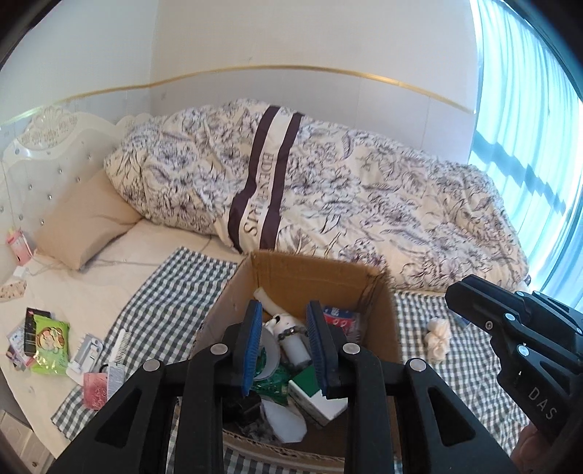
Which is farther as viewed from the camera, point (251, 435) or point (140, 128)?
point (140, 128)

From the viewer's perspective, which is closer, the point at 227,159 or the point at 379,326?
the point at 379,326

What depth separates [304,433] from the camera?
0.661 ft

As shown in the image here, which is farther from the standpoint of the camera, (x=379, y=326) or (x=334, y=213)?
(x=334, y=213)

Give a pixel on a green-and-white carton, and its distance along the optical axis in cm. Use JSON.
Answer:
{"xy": [313, 394], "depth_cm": 23.0}

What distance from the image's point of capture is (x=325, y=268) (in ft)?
1.131

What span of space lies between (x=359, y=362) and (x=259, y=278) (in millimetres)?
323

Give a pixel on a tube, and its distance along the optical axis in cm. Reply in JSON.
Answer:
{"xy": [115, 377], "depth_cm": 25.6}

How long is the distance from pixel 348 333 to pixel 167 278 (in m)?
0.400

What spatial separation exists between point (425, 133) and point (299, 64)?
0.766m

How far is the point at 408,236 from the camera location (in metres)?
0.500

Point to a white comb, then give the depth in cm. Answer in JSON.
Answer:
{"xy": [122, 341], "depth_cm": 32.5}

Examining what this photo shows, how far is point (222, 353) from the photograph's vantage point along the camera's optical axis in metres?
0.078

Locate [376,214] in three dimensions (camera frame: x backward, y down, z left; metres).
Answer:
(-0.586, -0.100, -0.263)

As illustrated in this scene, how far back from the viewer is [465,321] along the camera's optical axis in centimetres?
36.9

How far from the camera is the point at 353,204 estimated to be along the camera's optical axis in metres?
0.623

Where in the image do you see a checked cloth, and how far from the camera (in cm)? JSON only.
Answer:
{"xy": [171, 292], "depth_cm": 44.1}

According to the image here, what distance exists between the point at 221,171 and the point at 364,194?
0.463m

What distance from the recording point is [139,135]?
1.988 ft

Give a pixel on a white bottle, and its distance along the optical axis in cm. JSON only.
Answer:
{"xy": [292, 335], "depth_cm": 34.2}

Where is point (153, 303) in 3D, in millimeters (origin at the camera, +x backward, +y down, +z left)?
(-403, 110, 269)

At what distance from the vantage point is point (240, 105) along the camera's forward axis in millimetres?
699

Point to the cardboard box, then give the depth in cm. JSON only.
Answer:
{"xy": [313, 274], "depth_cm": 35.5}
